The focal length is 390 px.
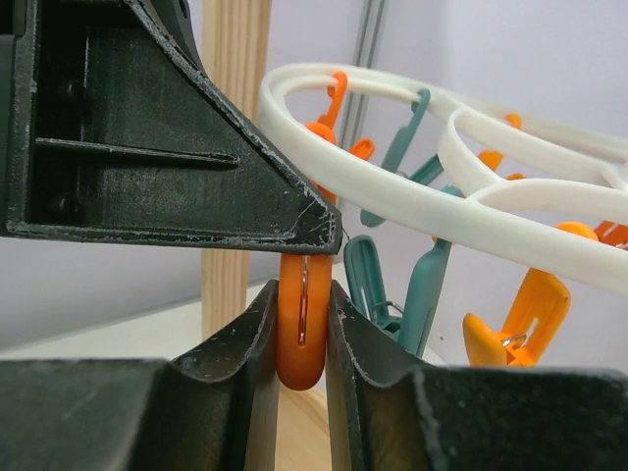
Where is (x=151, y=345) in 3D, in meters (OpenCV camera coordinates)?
(-0.263, 0.173, 0.619)

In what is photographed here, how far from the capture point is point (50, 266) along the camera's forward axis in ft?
1.981

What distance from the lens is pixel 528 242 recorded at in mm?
99

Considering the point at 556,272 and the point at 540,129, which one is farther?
the point at 540,129

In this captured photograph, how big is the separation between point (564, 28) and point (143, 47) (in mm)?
523

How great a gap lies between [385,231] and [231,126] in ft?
2.252

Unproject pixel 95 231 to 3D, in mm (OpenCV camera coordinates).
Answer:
(-53, -2, 93)

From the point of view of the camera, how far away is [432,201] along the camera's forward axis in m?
0.099

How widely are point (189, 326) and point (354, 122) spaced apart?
48.1cm

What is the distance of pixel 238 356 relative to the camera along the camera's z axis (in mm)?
80

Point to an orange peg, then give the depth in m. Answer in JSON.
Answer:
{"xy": [302, 343], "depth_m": 0.111}

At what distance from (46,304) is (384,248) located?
2.008ft

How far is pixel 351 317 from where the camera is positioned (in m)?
0.106

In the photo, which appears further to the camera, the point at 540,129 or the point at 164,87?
the point at 540,129

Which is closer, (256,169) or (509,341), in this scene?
(256,169)

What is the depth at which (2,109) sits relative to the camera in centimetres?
8.9

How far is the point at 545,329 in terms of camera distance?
0.118 m

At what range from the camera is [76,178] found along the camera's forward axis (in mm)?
100
